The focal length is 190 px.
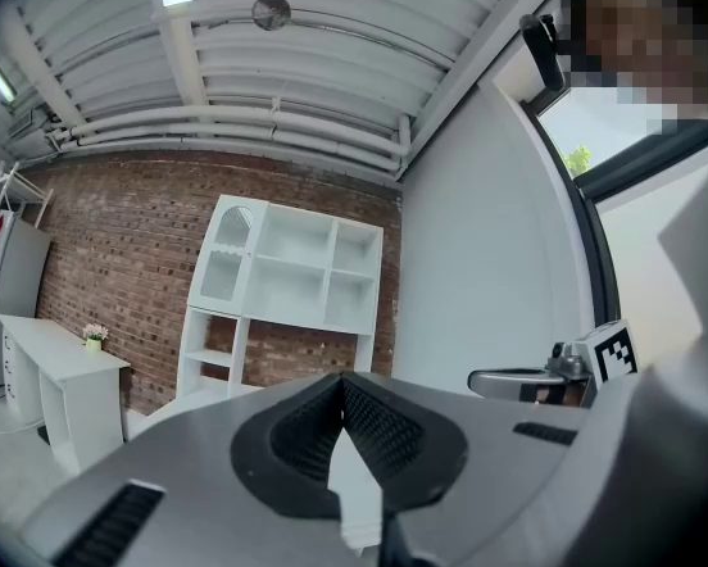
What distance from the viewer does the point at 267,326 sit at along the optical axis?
1.14 meters

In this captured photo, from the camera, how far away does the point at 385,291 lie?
4.604 ft

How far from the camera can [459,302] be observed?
2.973 ft

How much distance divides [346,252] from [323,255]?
16.1 cm

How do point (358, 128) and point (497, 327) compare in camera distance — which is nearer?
point (497, 327)

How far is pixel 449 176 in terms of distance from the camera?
1.04 meters

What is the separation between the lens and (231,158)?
1.20 m

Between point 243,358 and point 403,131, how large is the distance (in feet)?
6.07

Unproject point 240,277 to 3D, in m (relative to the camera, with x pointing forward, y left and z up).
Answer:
(0.846, 0.552, 0.023)

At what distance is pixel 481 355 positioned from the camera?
28.99 inches

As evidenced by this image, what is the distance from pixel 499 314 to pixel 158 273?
6.357 feet

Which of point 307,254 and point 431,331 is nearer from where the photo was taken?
point 431,331

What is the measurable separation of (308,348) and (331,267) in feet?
1.86

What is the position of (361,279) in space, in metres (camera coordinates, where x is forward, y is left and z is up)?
(1.110, -0.041, 0.026)

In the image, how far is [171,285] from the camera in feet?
3.16

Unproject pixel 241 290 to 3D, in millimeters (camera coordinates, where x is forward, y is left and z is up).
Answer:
(840, 540, -40)

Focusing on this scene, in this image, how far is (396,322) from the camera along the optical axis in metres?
1.40

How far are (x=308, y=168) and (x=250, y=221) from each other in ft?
2.61

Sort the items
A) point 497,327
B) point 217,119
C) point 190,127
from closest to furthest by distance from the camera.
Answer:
point 497,327 → point 190,127 → point 217,119

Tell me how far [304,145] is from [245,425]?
4.967 feet

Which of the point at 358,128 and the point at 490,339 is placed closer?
the point at 490,339

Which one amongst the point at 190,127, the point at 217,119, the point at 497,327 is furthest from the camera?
the point at 217,119

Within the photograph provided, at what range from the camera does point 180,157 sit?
105.2cm
